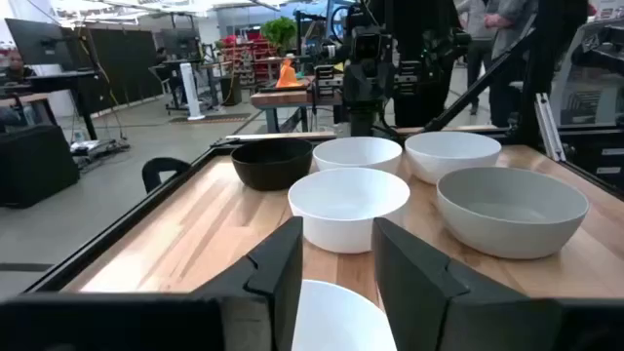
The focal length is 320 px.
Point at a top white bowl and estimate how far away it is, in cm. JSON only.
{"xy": [458, 146], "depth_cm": 61.0}
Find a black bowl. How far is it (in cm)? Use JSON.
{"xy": [263, 154], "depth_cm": 70.4}
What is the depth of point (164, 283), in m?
0.36
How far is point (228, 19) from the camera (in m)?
4.94
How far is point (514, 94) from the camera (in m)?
0.74
